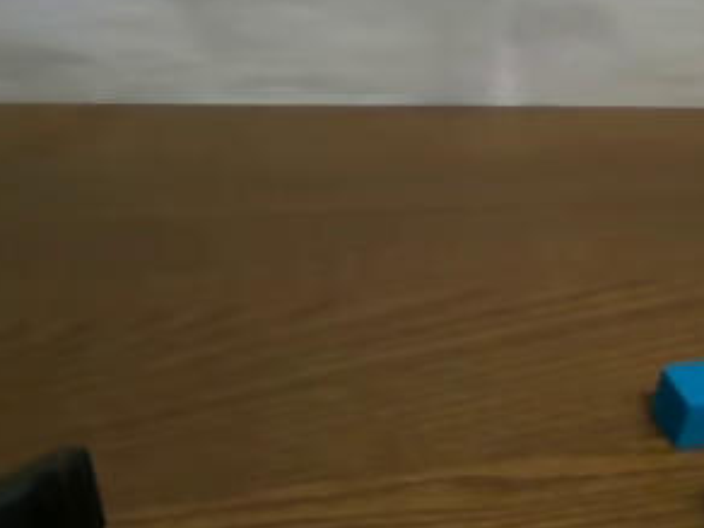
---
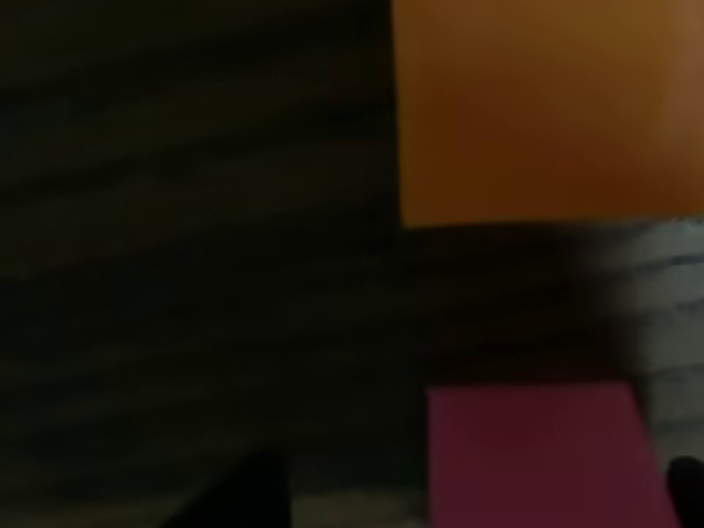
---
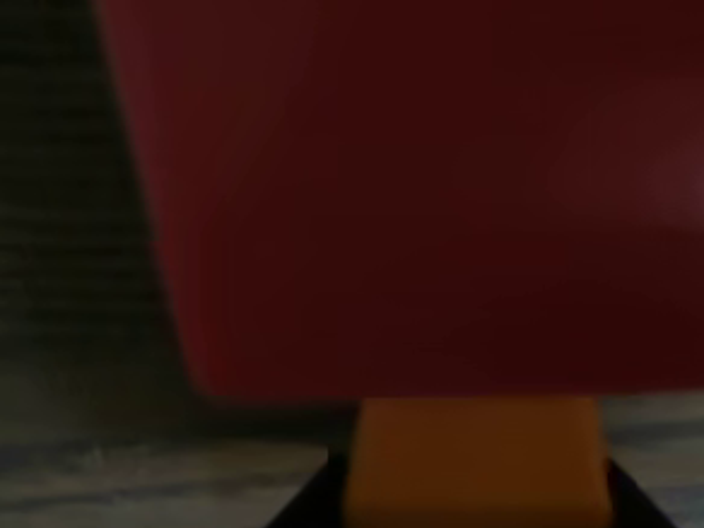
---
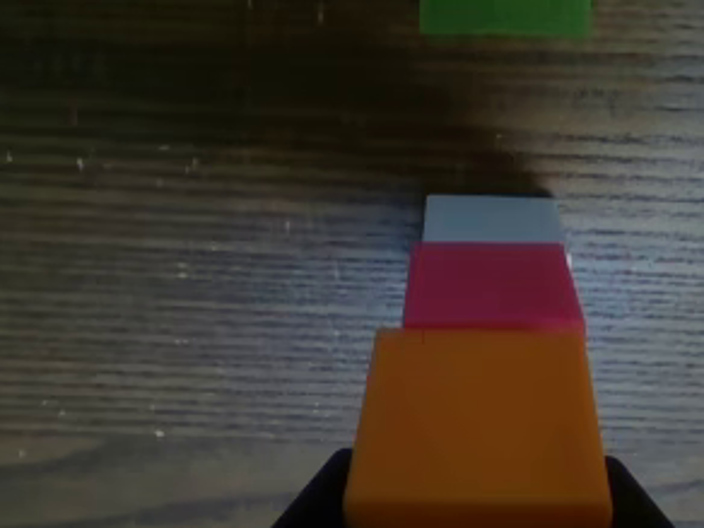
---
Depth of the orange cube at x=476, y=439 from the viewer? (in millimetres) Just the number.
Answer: 80
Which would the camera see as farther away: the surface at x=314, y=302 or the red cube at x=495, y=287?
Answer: surface at x=314, y=302
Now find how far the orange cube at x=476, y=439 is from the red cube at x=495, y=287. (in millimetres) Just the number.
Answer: 39
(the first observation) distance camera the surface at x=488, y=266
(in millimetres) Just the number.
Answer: 456
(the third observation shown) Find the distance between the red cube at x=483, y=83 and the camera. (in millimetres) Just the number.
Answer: 52
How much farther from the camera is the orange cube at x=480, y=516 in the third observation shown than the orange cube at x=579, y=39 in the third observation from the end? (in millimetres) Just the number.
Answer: 22
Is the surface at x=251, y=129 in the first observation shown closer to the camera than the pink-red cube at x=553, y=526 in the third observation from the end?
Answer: No
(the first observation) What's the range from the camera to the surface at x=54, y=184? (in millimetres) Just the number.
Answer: 509
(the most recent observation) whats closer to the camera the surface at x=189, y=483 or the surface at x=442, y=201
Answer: surface at x=442, y=201
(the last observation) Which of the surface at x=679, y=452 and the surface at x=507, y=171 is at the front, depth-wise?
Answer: surface at x=507, y=171
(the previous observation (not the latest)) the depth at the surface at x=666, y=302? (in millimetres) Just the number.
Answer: 59
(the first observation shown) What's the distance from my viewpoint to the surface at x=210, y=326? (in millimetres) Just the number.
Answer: 403
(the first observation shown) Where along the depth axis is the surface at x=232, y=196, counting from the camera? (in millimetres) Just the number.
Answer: 510
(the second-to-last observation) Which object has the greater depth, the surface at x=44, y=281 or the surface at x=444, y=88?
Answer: surface at x=44, y=281
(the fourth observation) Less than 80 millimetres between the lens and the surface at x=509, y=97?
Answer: No
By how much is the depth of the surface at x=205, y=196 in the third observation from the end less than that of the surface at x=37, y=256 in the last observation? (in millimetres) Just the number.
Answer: 83
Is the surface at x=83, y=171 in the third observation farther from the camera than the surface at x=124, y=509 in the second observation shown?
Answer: No
